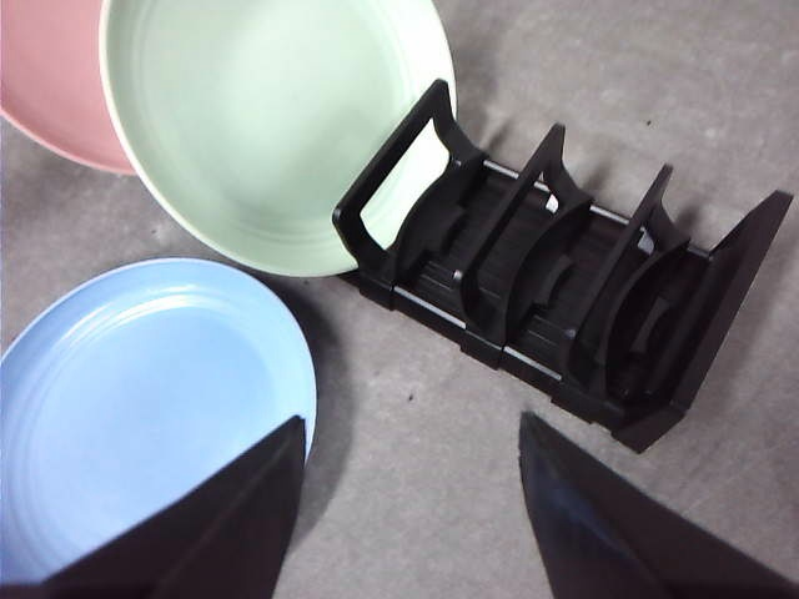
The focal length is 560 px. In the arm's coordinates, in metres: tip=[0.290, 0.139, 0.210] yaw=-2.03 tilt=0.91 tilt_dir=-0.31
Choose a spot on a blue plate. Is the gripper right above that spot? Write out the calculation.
Blue plate: at (154, 373)
Going straight down, the gripper lands at: (473, 540)
Error right in the image ≈ -0.181 m
Error up in the image ≈ 0.088 m
Image right, in the arm's axes = (cos(yaw), sin(yaw)) = (cos(-2.03), sin(-2.03)) = (-0.443, -0.896)
Image up, in the arm's axes = (-sin(yaw), cos(yaw)) = (0.896, -0.443)
Move = error right × image right + error up × image up = -0.181 × (-0.443, -0.896) + 0.088 × (0.896, -0.443) = (0.159, 0.123) m
New position = tip + move = (0.290, 0.139) + (0.159, 0.123) = (0.449, 0.262) m
Distance to move = √(0.159² + 0.123²) = 0.201 m
Lined up (within 0.02 m)? 0.201 ≥ 0.02, so no
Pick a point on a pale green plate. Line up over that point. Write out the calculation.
Pale green plate: at (254, 106)
Going straight down, the gripper lands at: (473, 540)
Error right in the image ≈ -0.100 m
Error up in the image ≈ 0.203 m
Image right, in the arm's axes = (cos(yaw), sin(yaw)) = (cos(-2.03), sin(-2.03)) = (-0.443, -0.896)
Image up, in the arm's axes = (-sin(yaw), cos(yaw)) = (0.896, -0.443)
Move = error right × image right + error up × image up = -0.100 × (-0.443, -0.896) + 0.203 × (0.896, -0.443) = (0.226, 0.000) m
New position = tip + move = (0.290, 0.139) + (0.226, 0.000) = (0.516, 0.139) m
Distance to move = √(0.226² + 0.000²) = 0.226 m
Lined up to begin with (within 0.02 m)? 0.226 ≥ 0.02, so no
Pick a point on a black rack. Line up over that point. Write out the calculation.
Black rack: at (497, 293)
Going straight down, the gripper lands at: (473, 540)
Error right in the image ≈ 0.021 m
Error up in the image ≈ 0.129 m
Image right, in the arm's axes = (cos(yaw), sin(yaw)) = (cos(-2.03), sin(-2.03)) = (-0.443, -0.896)
Image up, in the arm's axes = (-sin(yaw), cos(yaw)) = (0.896, -0.443)
Move = error right × image right + error up × image up = 0.021 × (-0.443, -0.896) + 0.129 × (0.896, -0.443) = (0.106, -0.076) m
New position = tip + move = (0.290, 0.139) + (0.106, -0.076) = (0.396, 0.063) m
Distance to move = √(0.106² + (-0.076)²) = 0.130 m
Lined up to begin with (within 0.02 m)? 0.130 ≥ 0.02, so no
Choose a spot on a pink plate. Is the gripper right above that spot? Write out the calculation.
Pink plate: at (51, 94)
Going straight down, the gripper lands at: (473, 540)
Error right in the image ≈ -0.229 m
Error up in the image ≈ 0.230 m
Image right, in the arm's axes = (cos(yaw), sin(yaw)) = (cos(-2.03), sin(-2.03)) = (-0.443, -0.896)
Image up, in the arm's axes = (-sin(yaw), cos(yaw)) = (0.896, -0.443)
Move = error right × image right + error up × image up = -0.229 × (-0.443, -0.896) + 0.230 × (0.896, -0.443) = (0.308, 0.103) m
New position = tip + move = (0.290, 0.139) + (0.308, 0.103) = (0.598, 0.242) m
Distance to move = √(0.308² + 0.103²) = 0.325 m
Lined up (within 0.02 m)? 0.325 ≥ 0.02, so no
